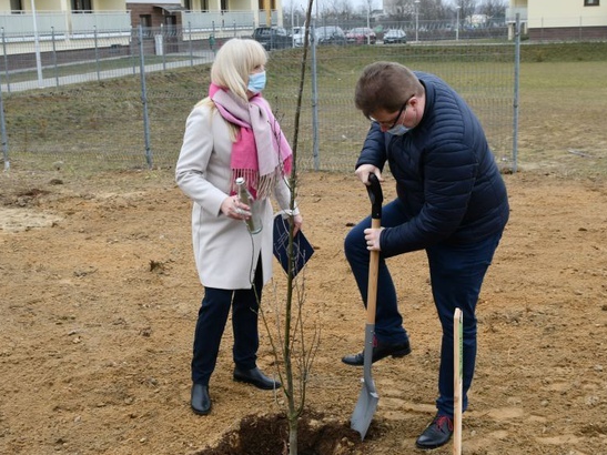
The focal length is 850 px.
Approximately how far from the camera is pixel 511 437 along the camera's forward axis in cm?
404

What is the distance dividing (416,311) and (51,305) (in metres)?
2.61

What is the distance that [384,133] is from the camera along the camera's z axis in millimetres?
4020

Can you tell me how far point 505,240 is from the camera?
759cm

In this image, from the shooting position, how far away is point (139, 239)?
315 inches

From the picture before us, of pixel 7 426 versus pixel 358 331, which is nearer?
pixel 7 426

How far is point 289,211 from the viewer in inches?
154

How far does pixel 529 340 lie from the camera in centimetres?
526

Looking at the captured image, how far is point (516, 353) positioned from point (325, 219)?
391cm

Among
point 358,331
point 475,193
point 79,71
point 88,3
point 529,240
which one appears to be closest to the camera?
point 475,193

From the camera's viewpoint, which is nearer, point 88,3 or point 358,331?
point 358,331

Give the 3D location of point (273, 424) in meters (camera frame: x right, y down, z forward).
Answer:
(-0.15, 0.99, 4.26)

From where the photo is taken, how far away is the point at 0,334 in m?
5.54

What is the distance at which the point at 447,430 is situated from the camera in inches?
156

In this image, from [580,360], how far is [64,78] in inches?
846

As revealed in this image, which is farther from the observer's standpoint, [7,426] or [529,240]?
[529,240]

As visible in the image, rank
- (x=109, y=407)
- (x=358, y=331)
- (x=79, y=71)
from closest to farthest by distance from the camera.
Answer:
(x=109, y=407) → (x=358, y=331) → (x=79, y=71)

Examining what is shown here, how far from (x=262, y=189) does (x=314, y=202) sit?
551 centimetres

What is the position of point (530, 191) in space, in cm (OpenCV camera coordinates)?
(265, -42, 995)

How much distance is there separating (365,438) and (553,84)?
2582cm

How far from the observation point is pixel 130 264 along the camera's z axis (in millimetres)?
7148

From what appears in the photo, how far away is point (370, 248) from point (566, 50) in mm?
42005

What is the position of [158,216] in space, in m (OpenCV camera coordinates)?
(-1.54, -0.11, 9.01)
